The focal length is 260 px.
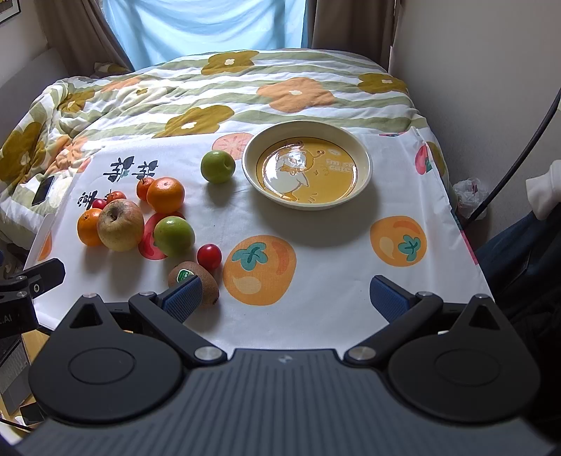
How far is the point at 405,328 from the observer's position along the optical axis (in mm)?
66

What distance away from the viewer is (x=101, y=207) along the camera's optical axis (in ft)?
1.170

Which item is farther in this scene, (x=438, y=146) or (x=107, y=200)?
(x=438, y=146)

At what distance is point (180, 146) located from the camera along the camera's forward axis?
1.543 ft

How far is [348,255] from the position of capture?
1.091 feet

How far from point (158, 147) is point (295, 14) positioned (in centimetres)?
140.7

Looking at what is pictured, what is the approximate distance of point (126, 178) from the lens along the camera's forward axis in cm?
42.4

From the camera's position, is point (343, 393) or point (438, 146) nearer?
point (343, 393)

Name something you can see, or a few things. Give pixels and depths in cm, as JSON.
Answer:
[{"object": "fuzzy brown kiwi", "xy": [208, 283], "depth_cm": 28.0}, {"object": "shallow glazed ceramic plate", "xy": [365, 165], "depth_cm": 39.4}, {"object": "glossy cherry tomato", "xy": [209, 257], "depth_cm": 30.7}, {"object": "round green fruit", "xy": [217, 167], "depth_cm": 37.7}]

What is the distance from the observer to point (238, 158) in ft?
1.451

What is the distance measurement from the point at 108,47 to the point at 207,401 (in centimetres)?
196.9

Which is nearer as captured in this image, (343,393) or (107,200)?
(343,393)

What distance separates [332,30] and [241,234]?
1442 millimetres

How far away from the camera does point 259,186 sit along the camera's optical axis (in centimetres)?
37.5

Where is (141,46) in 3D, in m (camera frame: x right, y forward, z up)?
(-0.954, 1.289, 1.136)

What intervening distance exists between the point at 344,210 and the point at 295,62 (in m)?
0.999

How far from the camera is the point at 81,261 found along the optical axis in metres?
0.320

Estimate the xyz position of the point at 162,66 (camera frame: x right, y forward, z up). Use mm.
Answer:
(-656, 1139, 806)
